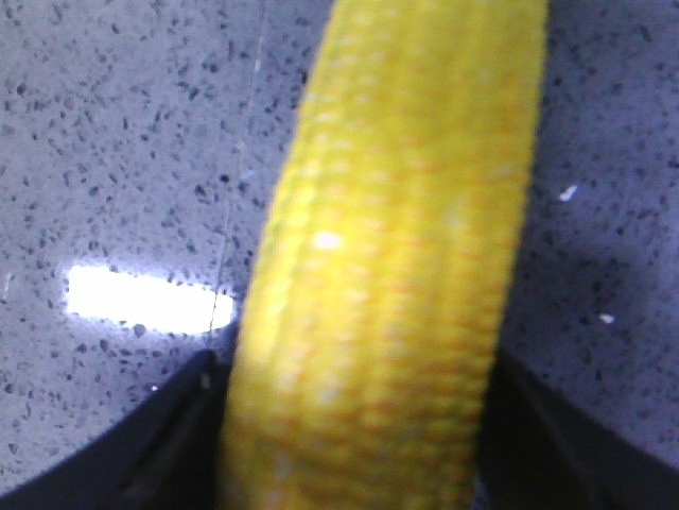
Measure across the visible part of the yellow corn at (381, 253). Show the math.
True span ≈ 4.5 cm
Endpoints: (266, 231), (510, 278)
Span in the image = √((510 − 266)² + (278 − 231)²) = 248 px
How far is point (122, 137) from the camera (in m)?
0.129
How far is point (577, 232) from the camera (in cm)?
12.6
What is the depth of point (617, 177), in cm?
12.5
